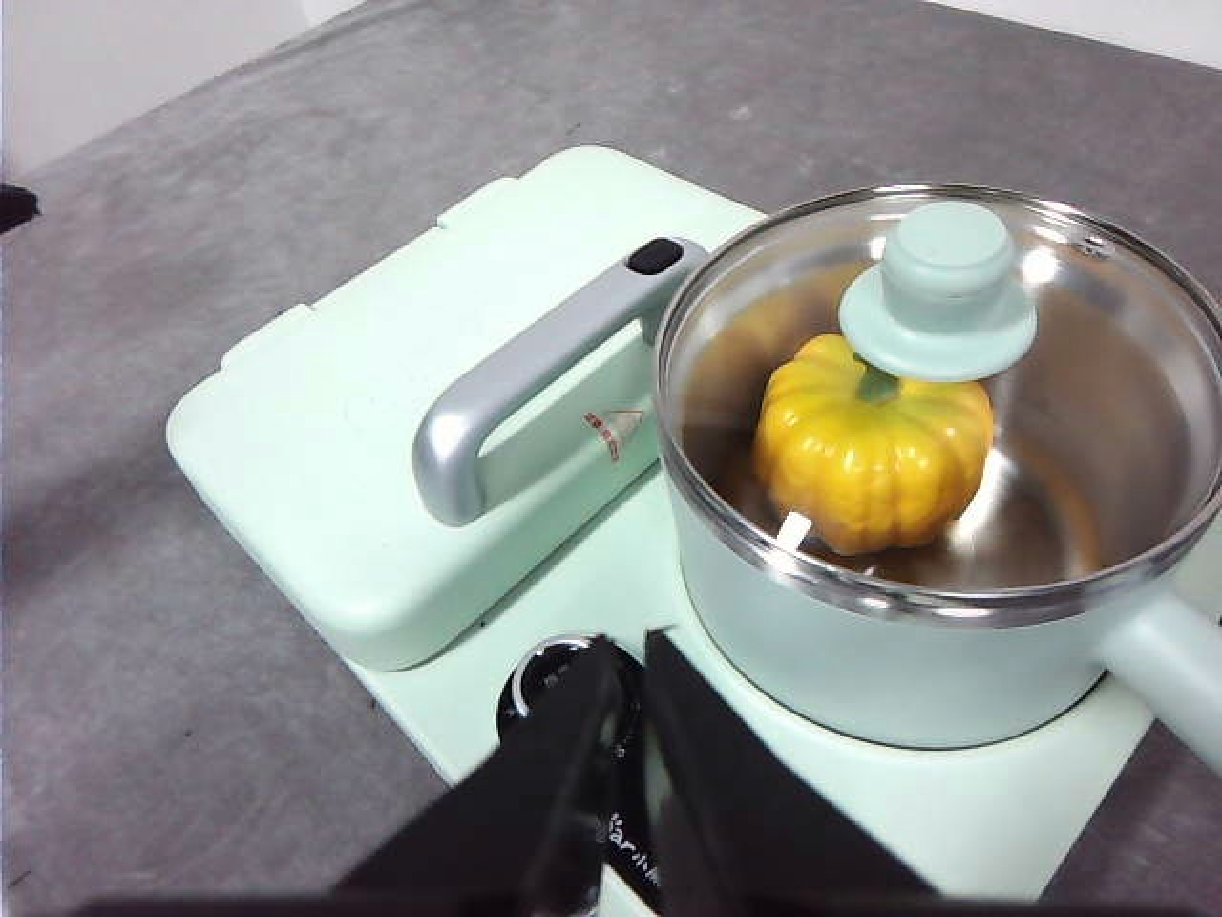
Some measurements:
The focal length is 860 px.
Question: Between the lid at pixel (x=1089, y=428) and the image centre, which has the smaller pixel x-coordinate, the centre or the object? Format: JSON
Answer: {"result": "the centre"}

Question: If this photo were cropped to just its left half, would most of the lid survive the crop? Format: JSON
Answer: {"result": "no"}

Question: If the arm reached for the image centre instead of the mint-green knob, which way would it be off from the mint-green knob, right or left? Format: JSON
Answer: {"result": "left"}

